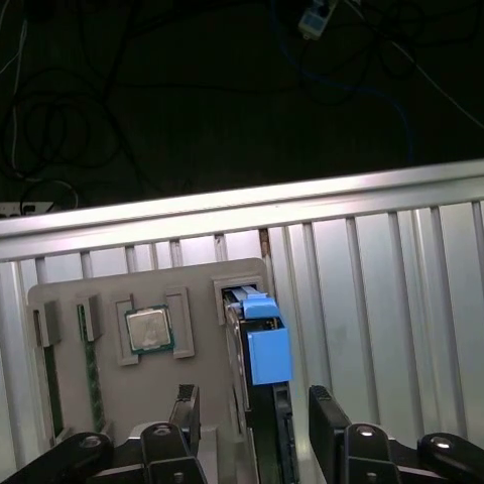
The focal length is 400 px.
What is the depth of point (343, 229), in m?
0.360
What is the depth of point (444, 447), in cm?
10.2
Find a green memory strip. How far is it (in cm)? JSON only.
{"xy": [88, 345], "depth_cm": 32.4}
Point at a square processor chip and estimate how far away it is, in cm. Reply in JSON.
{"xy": [148, 325], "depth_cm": 33.2}
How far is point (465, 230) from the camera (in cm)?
36.4
